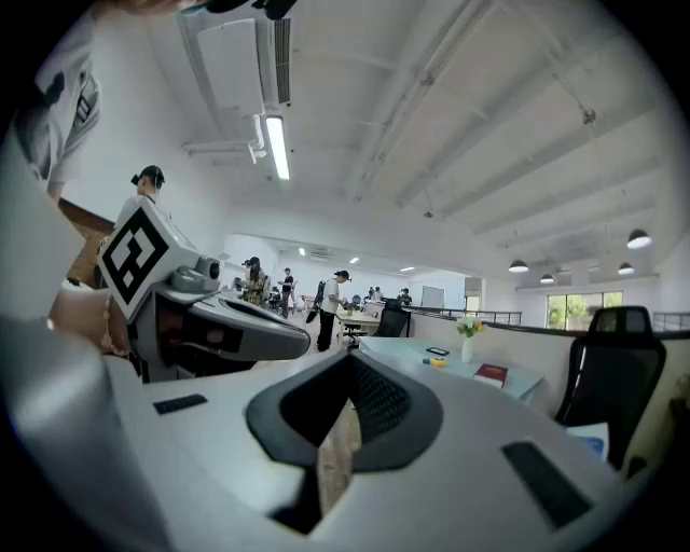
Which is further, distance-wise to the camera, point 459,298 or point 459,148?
point 459,298

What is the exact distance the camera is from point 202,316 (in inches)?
3.23

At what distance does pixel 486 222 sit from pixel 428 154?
3.168 m

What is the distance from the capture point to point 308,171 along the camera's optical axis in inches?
118.15

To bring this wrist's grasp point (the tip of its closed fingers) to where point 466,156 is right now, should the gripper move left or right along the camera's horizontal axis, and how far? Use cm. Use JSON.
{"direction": "right", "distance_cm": 208.9}

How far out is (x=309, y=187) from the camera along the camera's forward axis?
3509mm

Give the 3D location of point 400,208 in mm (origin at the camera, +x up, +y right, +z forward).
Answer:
(1686, 1320, 4066)

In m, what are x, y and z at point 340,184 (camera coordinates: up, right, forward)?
(1.965, -0.236, 3.411)

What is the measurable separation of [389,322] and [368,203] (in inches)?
118.06

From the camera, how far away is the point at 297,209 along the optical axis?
352.6cm

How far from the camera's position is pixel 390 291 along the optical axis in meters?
5.694

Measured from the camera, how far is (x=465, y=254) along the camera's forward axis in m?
4.386

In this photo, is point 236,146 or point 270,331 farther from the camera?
point 236,146

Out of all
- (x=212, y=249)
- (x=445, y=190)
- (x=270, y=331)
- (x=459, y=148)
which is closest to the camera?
(x=270, y=331)

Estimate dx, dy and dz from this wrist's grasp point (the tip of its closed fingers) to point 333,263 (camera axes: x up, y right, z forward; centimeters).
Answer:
(34.2, -56.1, 533.2)

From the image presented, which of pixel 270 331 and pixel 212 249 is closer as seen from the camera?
pixel 270 331

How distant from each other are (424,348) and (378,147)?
2737mm

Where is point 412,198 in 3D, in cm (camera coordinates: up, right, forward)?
(169.5, 142.5, 345.9)

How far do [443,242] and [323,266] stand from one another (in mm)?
3773

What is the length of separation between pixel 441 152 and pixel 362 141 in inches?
54.28

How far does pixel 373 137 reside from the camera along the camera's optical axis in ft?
6.765

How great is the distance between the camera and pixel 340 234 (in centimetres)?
369.0

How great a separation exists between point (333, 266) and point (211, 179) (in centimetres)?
408.0

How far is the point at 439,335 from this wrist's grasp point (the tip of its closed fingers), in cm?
176.5

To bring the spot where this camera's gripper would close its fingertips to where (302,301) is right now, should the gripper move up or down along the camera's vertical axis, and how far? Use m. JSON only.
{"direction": "down", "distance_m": 0.906}

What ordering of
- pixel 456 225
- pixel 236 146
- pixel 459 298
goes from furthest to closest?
pixel 459 298
pixel 456 225
pixel 236 146

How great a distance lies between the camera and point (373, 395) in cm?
7.6
